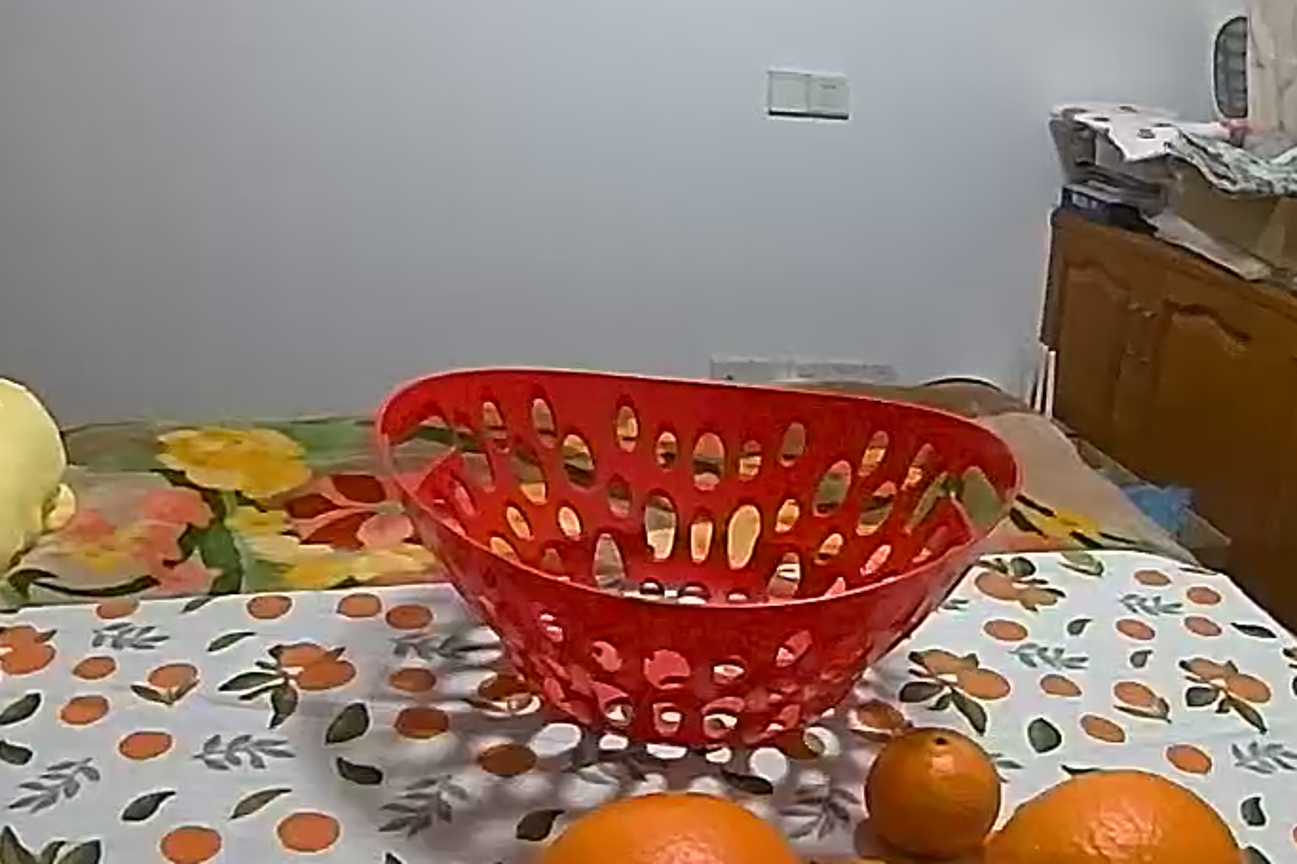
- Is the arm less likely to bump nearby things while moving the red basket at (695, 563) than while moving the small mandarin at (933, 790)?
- No.
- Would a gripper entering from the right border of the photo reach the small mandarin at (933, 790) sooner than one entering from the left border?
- Yes.
